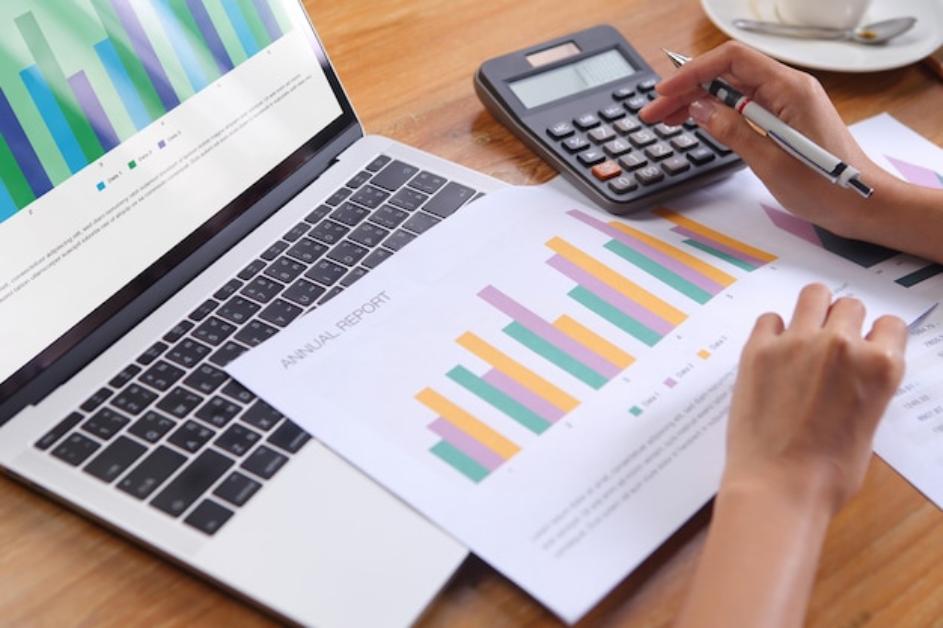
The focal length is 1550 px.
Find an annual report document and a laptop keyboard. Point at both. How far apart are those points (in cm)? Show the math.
Annual report document: pixel (555, 369), depth ≈ 61.5 cm
Laptop keyboard: pixel (186, 375), depth ≈ 62.1 cm
Gap in the image plane ≈ 14.7 cm
Depth gap = 62.1 - 61.5 = 0.6 cm
Distance = √(gap in the image plane² + depth gap²) = √(14.7² + 0.6²) = 14.7 cm
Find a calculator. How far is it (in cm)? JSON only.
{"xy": [598, 119], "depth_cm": 73.3}
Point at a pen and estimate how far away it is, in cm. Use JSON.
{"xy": [784, 134], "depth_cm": 68.0}
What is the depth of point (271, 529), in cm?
56.6
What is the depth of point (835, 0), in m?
0.801
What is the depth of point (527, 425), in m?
0.595
